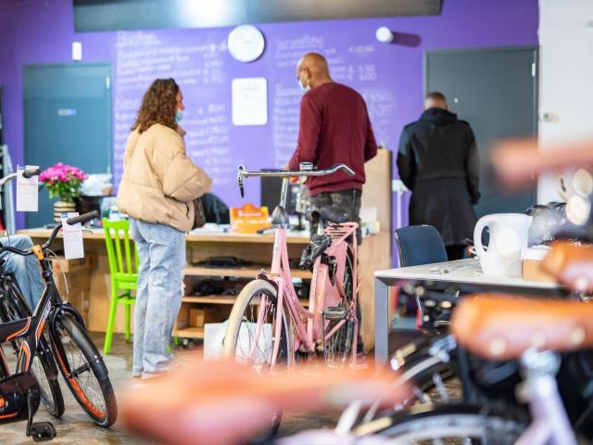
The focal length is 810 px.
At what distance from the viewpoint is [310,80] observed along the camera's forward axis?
4.38m

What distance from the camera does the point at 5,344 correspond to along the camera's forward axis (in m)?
3.13

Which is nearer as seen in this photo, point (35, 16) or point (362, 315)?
point (362, 315)

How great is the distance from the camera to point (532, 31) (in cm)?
660

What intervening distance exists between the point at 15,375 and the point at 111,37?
5471 mm

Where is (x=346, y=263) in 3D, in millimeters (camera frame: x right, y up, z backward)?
(256, -209, -4110)

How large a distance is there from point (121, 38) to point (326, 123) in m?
4.08

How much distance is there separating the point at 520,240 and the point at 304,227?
2556mm

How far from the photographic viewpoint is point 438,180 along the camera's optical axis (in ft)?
16.6

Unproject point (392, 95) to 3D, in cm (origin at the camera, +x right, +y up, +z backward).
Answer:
(83, 110, -698)

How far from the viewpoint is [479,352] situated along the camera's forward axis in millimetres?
1194

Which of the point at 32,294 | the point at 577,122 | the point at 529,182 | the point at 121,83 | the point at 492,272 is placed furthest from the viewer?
the point at 121,83

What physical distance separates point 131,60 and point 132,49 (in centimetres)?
11

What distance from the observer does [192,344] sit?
5022 millimetres

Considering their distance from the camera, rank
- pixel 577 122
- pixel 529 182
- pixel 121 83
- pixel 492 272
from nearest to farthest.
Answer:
pixel 529 182, pixel 492 272, pixel 577 122, pixel 121 83

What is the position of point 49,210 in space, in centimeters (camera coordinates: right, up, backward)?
(-237, 11, -778)

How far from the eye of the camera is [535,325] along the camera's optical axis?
3.93 ft

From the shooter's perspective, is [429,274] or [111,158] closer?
[429,274]

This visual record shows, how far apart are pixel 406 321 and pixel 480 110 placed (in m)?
1.95

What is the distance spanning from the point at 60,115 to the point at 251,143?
6.45 feet

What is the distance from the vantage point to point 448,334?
1.38 m

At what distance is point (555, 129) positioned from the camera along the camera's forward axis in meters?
6.53
